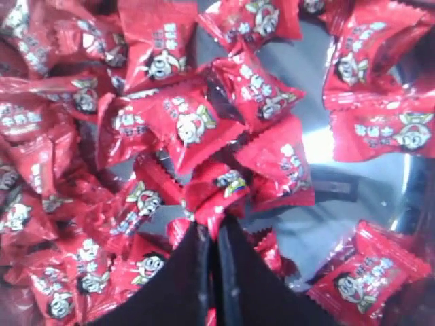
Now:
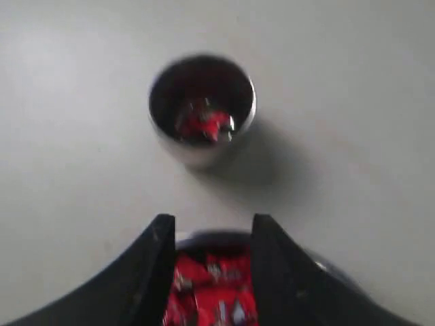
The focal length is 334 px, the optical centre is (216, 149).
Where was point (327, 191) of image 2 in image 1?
out of view
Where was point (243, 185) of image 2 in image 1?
out of view
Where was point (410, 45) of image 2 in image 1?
out of view
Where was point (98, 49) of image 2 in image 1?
out of view
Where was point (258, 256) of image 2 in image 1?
on the gripper
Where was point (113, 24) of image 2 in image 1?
out of view
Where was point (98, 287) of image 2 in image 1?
on the gripper
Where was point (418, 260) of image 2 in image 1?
out of view
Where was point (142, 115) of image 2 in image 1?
out of view
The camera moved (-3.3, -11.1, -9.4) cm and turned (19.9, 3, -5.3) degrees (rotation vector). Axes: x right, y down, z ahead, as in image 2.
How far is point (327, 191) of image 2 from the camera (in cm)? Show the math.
Same point in image 1: out of view, so can't triangulate
Depth ≈ 25.5 cm
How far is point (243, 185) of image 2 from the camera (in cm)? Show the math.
Same point in image 1: out of view, so can't triangulate
Depth ≈ 25.8 cm
